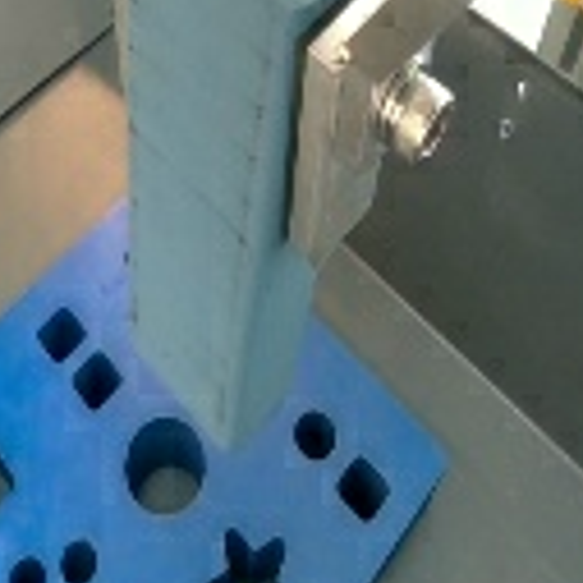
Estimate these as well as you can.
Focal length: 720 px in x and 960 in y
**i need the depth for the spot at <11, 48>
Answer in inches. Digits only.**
21.5

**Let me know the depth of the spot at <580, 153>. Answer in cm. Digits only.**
39.8

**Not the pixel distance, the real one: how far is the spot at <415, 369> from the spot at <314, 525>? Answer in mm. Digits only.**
136

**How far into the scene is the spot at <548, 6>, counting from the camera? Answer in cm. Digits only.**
47.4

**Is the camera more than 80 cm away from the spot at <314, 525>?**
no

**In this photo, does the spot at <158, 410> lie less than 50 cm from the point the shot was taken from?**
yes

